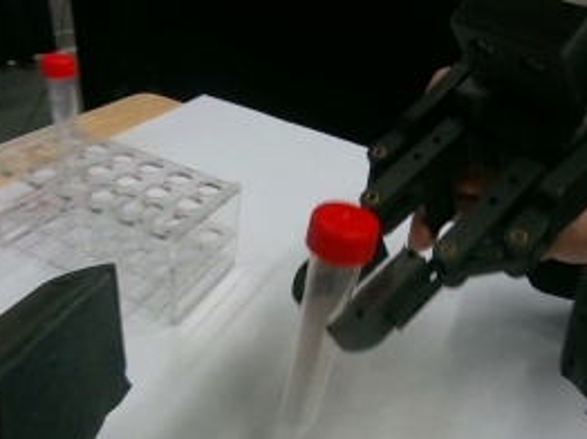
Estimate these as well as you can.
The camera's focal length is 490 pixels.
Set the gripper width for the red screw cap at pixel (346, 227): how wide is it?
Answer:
About 1.9 centimeters across.
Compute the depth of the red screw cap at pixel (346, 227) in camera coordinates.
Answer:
Maybe 14.3 centimeters.
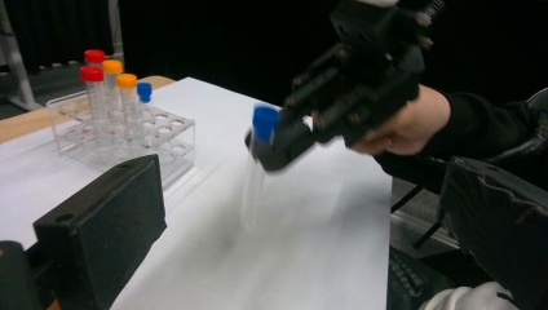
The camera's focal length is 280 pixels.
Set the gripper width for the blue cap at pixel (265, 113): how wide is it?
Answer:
About 1.5 centimeters across.
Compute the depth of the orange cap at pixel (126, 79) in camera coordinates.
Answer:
Maybe 31.2 centimeters.
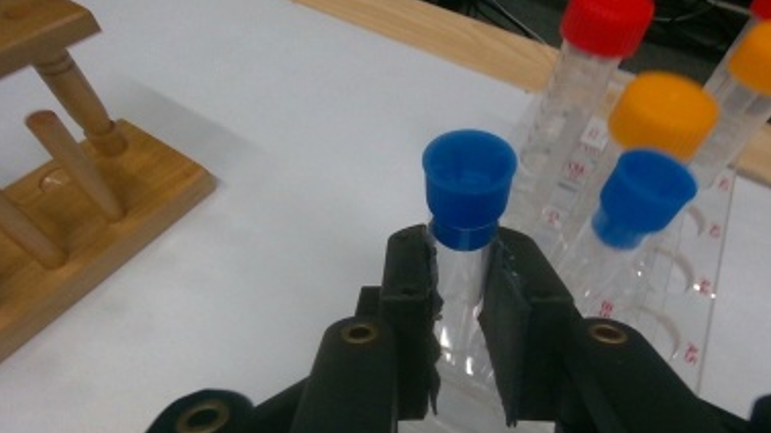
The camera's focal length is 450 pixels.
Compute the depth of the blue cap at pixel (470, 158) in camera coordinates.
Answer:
Maybe 6.8 centimeters.
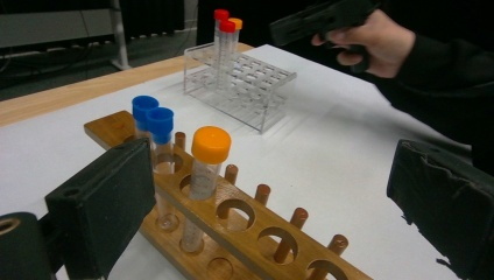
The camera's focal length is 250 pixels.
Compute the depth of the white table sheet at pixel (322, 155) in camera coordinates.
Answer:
Maybe 34.6 centimeters.
